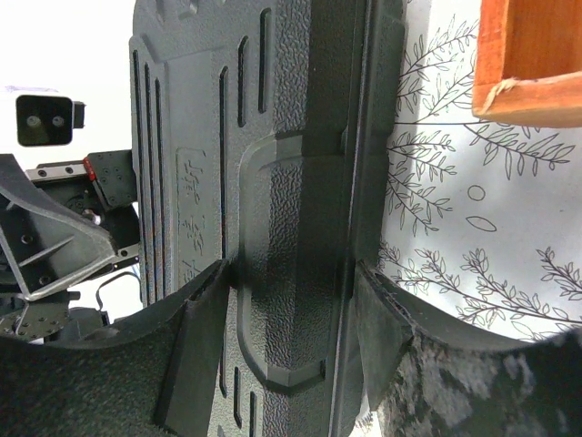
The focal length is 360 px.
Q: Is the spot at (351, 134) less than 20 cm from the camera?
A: Yep.
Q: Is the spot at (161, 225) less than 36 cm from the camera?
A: Yep.
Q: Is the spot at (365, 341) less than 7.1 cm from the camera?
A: Nope.
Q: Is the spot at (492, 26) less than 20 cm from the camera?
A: Yep.
